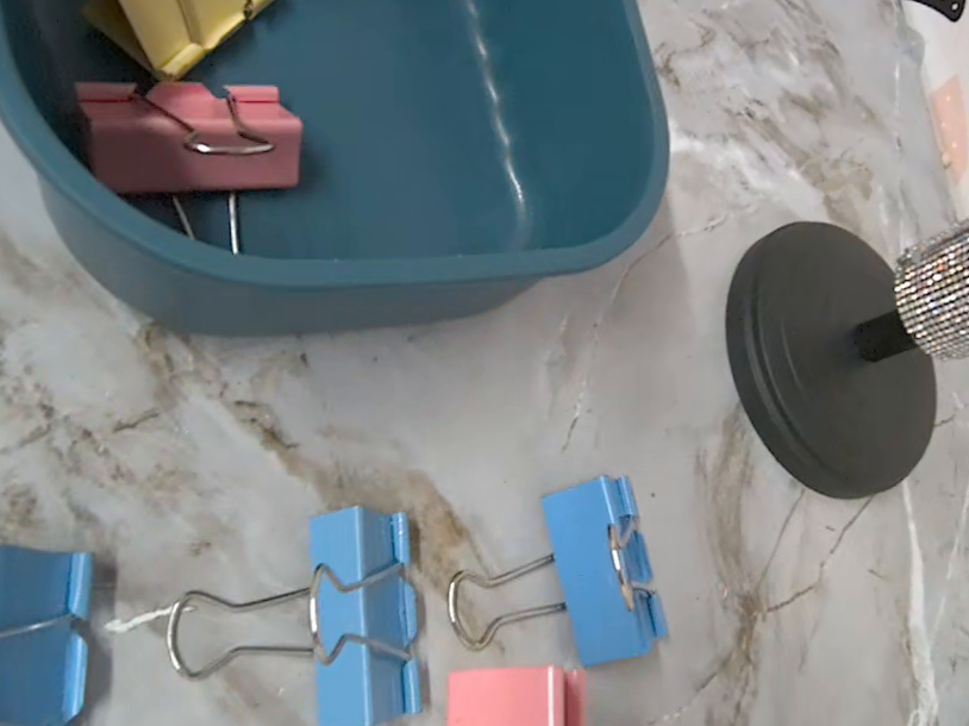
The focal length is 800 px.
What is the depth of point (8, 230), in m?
0.198
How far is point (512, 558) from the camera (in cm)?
24.8
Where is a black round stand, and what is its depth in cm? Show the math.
Pixel: (833, 363)
Opposite edges: (772, 233), (882, 491)
Apparent span = √((882 − 772)² + (491 − 233)²) = 280 px
Physical span ≈ 10.8 cm
Distance = focal length × physical span ÷ apparent span = 800 × 10.8 ÷ 280 = 30.9 cm
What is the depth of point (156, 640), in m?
0.194
